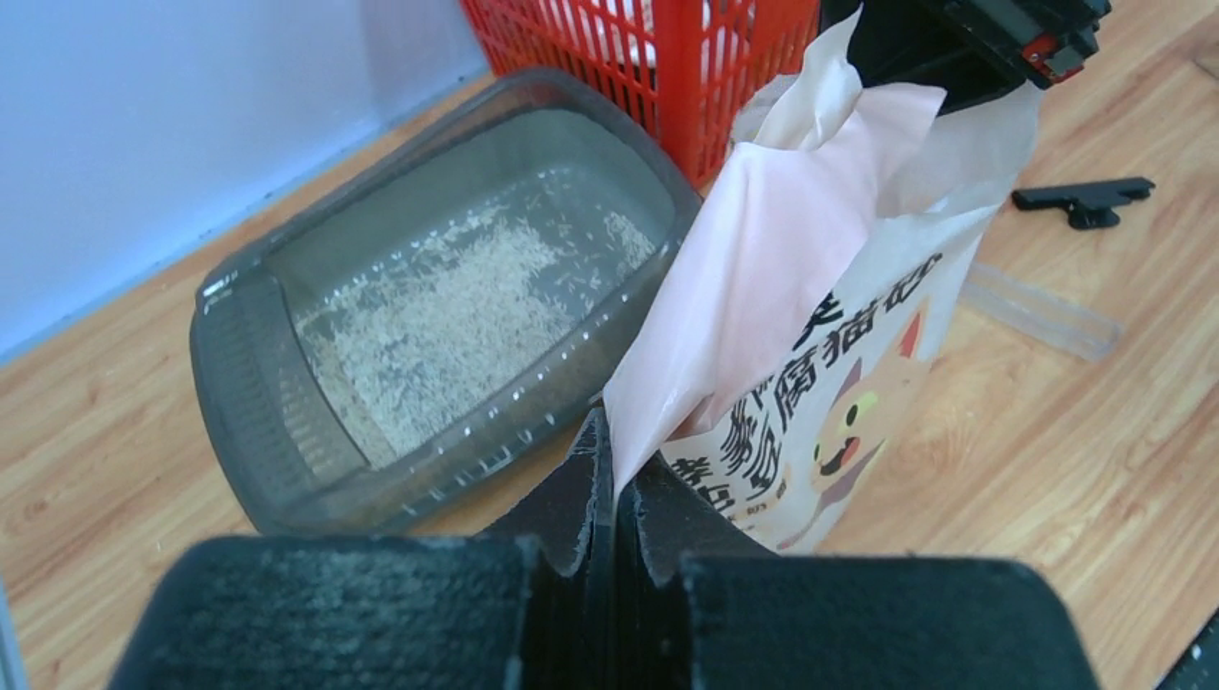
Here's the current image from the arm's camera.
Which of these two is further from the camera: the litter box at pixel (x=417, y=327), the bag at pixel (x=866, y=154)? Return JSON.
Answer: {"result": "litter box"}
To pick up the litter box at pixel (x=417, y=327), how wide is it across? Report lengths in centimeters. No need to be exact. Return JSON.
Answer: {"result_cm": 34}
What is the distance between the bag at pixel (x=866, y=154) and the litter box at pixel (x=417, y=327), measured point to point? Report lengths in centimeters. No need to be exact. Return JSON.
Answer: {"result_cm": 42}
